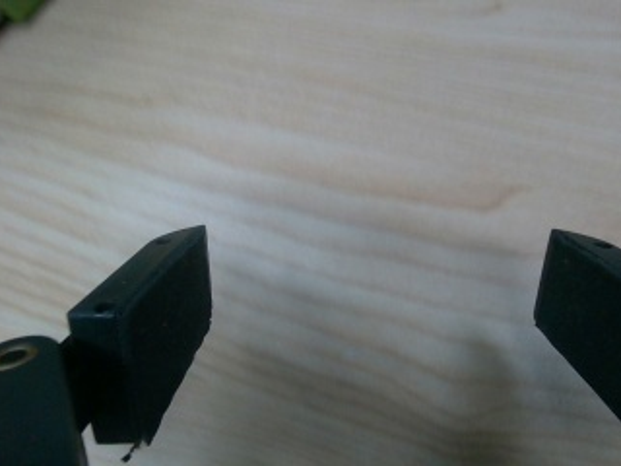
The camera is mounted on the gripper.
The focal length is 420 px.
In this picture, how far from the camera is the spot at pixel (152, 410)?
About 71 mm
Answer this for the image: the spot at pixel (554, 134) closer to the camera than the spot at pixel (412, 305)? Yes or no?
No
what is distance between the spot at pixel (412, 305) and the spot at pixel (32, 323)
About 109 mm
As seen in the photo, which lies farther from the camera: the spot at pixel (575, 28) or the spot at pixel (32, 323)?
The spot at pixel (575, 28)
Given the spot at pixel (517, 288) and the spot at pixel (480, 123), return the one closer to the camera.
The spot at pixel (517, 288)
